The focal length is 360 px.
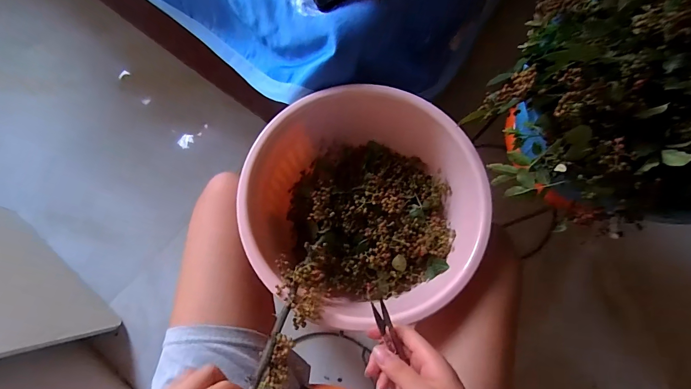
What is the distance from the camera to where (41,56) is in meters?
1.138

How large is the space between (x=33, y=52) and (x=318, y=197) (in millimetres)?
1225

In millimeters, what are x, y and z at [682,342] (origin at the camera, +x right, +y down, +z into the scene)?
(1079, 473, 1155)

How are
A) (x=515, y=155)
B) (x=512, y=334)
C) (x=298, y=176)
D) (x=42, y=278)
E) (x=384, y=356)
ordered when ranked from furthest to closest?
(x=42, y=278)
(x=298, y=176)
(x=512, y=334)
(x=515, y=155)
(x=384, y=356)

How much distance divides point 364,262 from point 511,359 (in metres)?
0.224

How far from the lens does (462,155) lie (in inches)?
19.58

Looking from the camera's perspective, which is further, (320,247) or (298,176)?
(298,176)

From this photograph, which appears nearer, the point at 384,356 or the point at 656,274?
the point at 384,356

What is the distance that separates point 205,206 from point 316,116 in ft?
0.720

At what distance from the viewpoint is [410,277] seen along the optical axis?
0.533 metres

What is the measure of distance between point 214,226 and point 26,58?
113.7 centimetres

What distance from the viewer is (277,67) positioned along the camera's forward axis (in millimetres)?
587

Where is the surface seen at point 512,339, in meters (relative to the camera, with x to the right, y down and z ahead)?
(0.215, 0.187, 0.465)

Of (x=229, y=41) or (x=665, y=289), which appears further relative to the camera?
(x=665, y=289)

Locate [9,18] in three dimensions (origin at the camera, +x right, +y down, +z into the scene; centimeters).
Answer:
(-116.6, -61.1, 125.2)

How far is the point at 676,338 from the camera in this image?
1167mm

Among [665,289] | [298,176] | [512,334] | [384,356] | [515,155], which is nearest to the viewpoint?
[384,356]

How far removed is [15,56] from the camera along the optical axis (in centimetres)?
113.4

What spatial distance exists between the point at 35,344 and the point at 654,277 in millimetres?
1657

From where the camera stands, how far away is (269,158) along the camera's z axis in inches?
20.11

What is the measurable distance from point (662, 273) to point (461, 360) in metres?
1.083

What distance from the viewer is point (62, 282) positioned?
0.784 metres

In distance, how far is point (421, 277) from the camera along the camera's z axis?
52.7 centimetres
